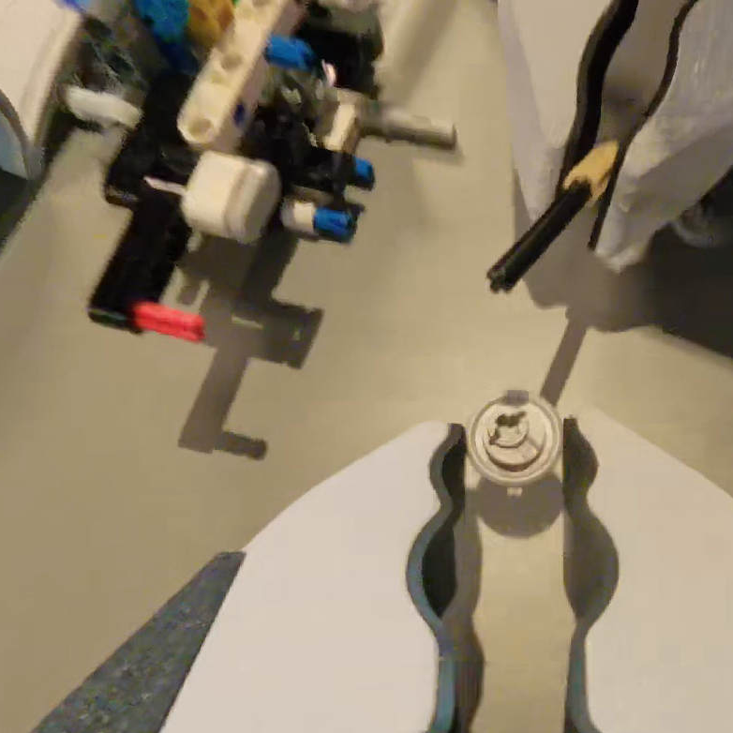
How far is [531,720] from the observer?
0.134 m

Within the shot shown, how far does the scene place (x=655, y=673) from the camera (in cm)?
6.9

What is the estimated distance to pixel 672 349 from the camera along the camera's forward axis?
162 millimetres

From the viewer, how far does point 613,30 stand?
5.63 inches

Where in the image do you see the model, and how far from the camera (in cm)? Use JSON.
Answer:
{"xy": [237, 106], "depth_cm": 16.7}

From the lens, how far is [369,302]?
0.604 ft
